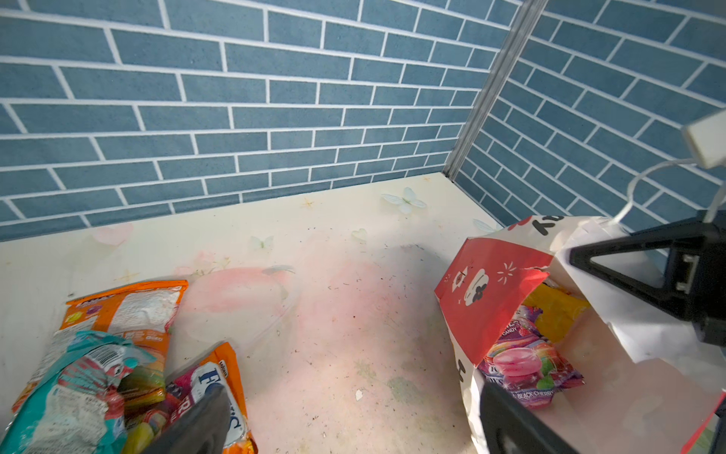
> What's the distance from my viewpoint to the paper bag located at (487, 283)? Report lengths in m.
0.255 metres.
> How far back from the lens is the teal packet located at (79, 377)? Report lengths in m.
0.215 metres.
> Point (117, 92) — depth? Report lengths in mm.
345 millimetres.
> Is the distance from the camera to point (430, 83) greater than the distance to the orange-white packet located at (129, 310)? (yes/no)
Yes.
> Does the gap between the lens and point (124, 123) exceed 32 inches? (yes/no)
No.
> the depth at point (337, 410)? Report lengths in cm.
31.8 centimetres.
